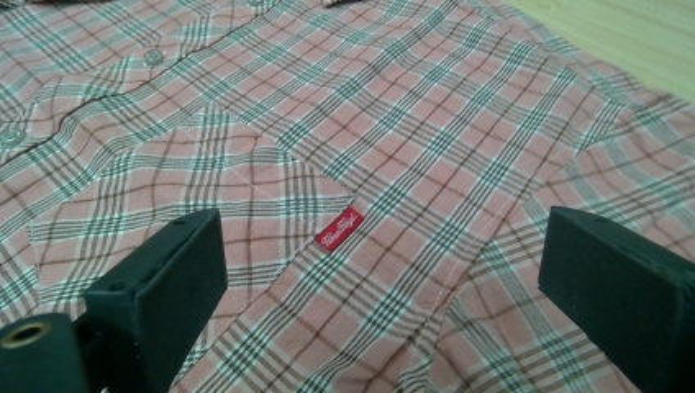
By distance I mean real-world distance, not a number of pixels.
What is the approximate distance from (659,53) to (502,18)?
0.343ft

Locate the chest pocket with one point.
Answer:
(197, 189)

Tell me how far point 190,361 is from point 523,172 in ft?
0.562

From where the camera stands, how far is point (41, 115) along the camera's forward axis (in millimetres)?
197

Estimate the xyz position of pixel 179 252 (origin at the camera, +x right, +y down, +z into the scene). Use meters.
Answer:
(-0.034, 0.011, 0.072)

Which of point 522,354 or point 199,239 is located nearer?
point 199,239

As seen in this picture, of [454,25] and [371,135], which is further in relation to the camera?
[454,25]

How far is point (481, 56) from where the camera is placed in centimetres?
23.0

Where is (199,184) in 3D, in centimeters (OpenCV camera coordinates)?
(-7.1, -0.6, 17.1)

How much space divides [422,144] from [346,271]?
0.081 metres

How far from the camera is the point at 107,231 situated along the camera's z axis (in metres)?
0.161

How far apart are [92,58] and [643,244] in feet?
0.960

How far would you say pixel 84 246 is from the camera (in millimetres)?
157

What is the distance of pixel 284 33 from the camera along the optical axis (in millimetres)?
243

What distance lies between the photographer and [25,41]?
0.785ft

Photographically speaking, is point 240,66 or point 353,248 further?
point 240,66

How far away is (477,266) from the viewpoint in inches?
5.97

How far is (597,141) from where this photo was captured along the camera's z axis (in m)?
0.189
